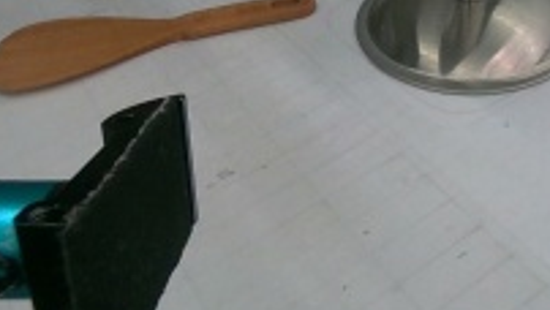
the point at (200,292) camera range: 0.270 m
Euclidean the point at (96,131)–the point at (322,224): 0.155 m
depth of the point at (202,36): 0.404 m
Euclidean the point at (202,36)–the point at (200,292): 0.194 m
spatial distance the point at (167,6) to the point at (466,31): 0.222 m
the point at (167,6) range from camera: 0.443 m
